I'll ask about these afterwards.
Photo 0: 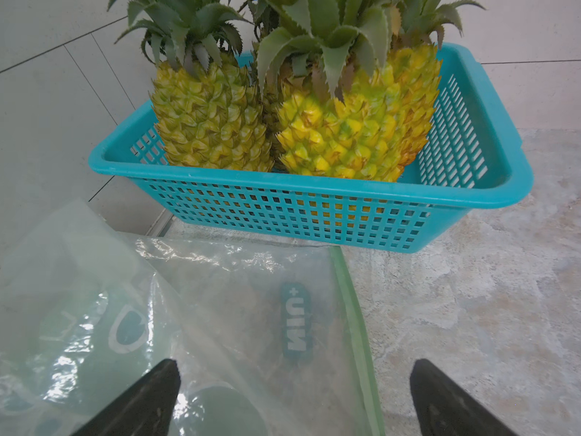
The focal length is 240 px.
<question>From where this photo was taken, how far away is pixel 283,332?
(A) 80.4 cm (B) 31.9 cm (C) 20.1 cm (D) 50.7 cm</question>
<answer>C</answer>
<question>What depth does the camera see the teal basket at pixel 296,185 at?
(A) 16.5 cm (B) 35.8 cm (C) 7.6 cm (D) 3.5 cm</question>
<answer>A</answer>
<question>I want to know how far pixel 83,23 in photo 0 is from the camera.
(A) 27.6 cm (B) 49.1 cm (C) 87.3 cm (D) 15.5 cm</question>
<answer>A</answer>
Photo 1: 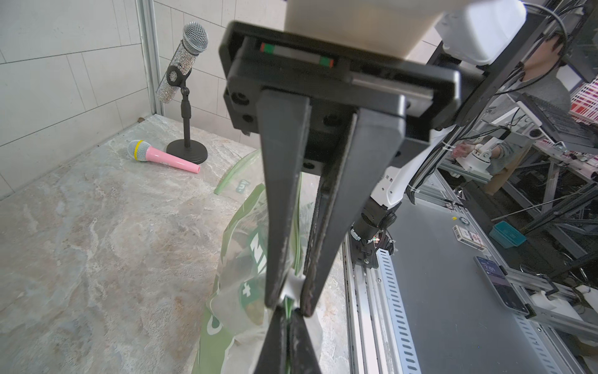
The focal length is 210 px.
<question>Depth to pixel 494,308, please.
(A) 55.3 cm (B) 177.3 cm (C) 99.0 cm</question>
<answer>A</answer>
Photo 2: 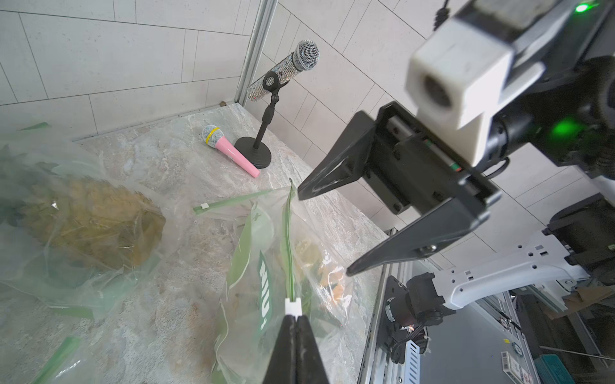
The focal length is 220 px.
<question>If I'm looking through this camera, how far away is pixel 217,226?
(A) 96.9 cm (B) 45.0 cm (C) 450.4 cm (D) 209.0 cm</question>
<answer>B</answer>
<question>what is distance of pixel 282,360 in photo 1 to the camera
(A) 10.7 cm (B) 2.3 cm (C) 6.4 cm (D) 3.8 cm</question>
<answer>C</answer>
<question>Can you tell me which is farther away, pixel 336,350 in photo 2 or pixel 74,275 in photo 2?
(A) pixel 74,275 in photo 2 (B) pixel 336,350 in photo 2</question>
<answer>B</answer>
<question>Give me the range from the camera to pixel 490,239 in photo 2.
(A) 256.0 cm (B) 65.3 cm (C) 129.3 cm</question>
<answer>B</answer>
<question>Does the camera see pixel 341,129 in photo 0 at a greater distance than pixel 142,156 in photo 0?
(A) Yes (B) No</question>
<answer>B</answer>
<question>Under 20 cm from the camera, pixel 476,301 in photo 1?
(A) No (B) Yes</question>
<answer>A</answer>
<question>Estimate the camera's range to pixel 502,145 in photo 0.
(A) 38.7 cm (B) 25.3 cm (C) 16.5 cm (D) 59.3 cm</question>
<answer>C</answer>
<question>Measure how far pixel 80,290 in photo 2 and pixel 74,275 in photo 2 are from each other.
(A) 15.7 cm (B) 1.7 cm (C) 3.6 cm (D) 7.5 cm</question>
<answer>B</answer>
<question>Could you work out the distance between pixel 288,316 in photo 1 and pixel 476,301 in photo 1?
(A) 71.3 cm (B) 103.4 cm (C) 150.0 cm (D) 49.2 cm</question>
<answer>A</answer>
